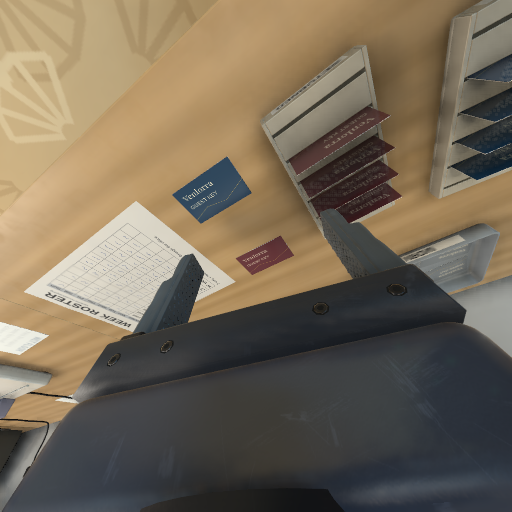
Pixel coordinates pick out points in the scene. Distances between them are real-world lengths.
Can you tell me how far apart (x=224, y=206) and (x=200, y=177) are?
0.048m

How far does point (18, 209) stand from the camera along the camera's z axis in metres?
0.256

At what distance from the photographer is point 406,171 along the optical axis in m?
0.270

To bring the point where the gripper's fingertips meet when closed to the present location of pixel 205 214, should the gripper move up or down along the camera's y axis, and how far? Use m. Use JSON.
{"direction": "up", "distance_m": 0.048}

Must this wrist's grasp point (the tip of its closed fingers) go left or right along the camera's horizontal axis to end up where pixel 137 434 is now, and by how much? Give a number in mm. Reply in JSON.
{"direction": "left", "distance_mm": 28}

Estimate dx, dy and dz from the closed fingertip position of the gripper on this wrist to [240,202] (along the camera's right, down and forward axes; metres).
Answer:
(-0.022, -0.063, 0.123)

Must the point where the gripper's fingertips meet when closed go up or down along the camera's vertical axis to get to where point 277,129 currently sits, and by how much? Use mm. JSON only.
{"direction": "up", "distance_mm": 115}

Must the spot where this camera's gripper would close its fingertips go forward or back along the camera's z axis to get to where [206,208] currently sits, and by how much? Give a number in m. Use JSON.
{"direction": "forward", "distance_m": 0.123}

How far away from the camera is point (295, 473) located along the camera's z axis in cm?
3.4

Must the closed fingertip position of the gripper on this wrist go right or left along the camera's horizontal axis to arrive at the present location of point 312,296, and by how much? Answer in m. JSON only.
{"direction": "right", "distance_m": 0.016}

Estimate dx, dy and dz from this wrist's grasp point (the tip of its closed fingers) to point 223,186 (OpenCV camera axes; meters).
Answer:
(-0.042, -0.078, 0.104)

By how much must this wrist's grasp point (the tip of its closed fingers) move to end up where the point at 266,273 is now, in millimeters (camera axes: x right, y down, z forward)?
(18, 41, 230)

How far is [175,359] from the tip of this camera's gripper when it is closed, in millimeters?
105

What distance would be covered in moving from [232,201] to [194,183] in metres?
0.052

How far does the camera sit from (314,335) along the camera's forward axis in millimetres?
53

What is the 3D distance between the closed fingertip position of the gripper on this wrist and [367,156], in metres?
0.147

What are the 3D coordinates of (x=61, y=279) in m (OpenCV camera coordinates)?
(-0.324, 0.039, 0.346)

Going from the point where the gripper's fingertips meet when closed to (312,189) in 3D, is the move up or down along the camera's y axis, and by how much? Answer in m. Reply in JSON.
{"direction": "up", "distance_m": 0.063}

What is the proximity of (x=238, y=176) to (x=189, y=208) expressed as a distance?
0.079 metres

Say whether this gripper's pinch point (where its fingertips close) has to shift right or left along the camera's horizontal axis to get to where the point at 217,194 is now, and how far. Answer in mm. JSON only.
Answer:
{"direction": "left", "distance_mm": 50}
